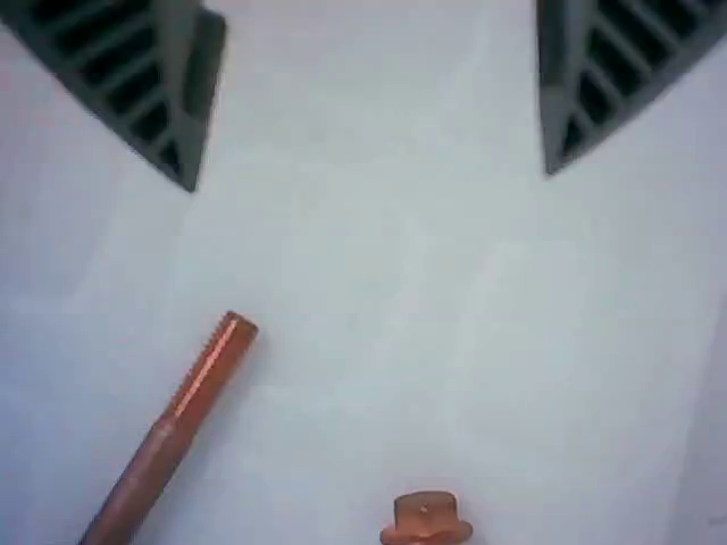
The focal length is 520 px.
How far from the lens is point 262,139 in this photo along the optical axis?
0.815 feet

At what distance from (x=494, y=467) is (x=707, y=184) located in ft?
0.567

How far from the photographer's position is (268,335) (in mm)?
256

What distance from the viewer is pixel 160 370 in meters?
0.259

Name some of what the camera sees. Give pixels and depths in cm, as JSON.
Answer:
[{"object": "white sheet", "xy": [456, 341], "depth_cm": 25.8}]

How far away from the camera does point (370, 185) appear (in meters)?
0.251

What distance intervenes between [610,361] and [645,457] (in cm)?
5.3

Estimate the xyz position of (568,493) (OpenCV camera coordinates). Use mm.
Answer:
(110, 116, 264)

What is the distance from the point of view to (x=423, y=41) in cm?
24.4

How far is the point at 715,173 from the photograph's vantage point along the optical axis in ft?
0.816

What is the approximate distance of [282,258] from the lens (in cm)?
25.4

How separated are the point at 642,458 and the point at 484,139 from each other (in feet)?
0.588

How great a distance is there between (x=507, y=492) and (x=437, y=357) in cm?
7.9

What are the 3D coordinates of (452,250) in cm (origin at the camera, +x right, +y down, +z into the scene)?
(5.0, -0.8, 25.4)

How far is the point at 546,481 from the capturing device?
0.264 metres
